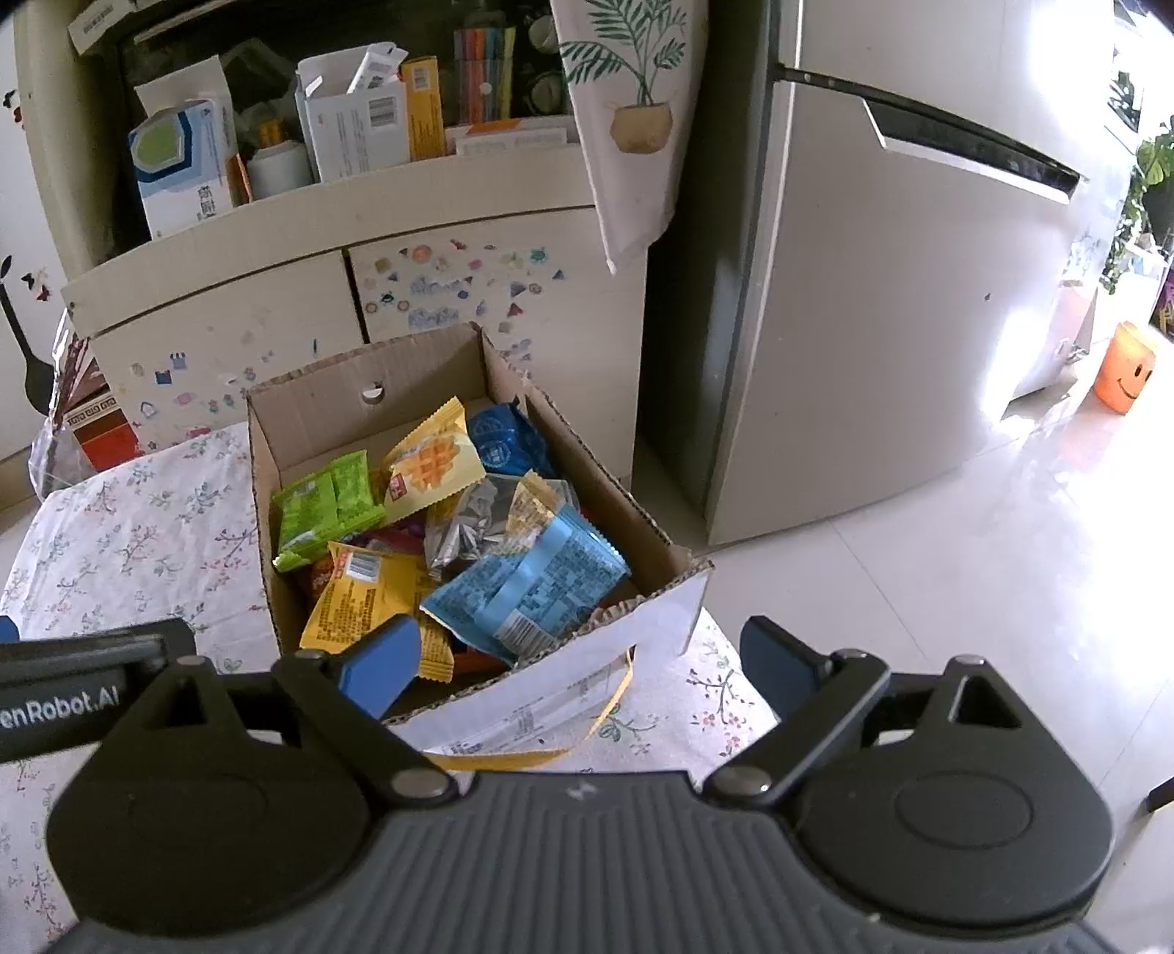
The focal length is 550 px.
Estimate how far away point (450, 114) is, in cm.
38.4
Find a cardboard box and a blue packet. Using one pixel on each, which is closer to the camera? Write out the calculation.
Cardboard box: at (352, 133), depth ≈ 30.7 cm
Blue packet: at (515, 604), depth ≈ 23.8 cm
Compare the depths: 23.8 < 30.7
Answer: blue packet
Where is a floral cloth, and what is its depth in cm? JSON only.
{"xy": [156, 538], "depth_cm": 34.4}
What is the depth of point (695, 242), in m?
0.520
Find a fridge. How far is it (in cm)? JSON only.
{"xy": [858, 263], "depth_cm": 41.0}
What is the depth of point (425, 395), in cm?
41.1
